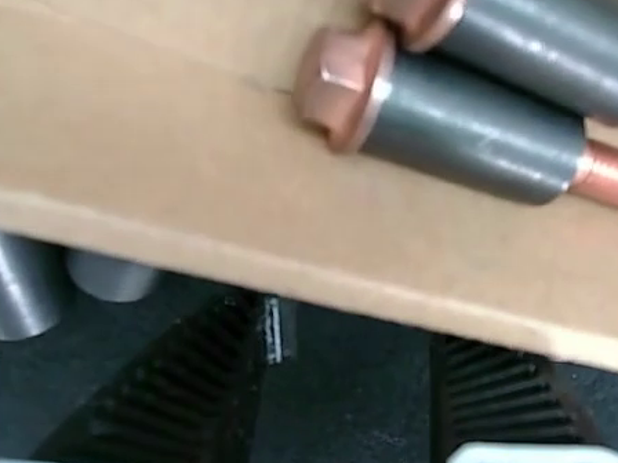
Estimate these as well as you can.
Along the viewing direction, how far away is pixel x=95, y=317? Use mm. A rough figure will do. 135 millimeters
How far does pixel x=73, y=390 lie from the point of view of this shot? Use mm. A rough figure will do. 152 millimeters
I need to know which is nearer the camera, pixel x=42, y=418 or pixel x=483, y=371. pixel x=483, y=371
How far away does pixel x=588, y=57 sit from the point where this was shot? Use mm. A rough figure will do. 88 millimeters
